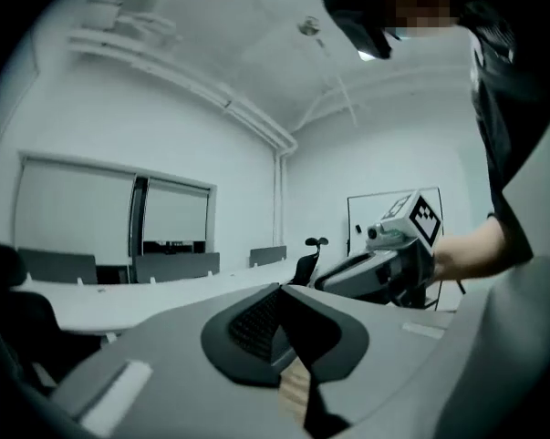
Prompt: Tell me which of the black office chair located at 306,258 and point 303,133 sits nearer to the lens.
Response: black office chair located at 306,258

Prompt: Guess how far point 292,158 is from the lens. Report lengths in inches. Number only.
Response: 104.4

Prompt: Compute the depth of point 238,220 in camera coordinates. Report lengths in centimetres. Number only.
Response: 181.8

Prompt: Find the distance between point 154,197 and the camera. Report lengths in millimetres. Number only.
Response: 1165

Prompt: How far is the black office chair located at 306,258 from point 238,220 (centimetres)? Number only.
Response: 99.8

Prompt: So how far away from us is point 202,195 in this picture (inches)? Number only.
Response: 63.3

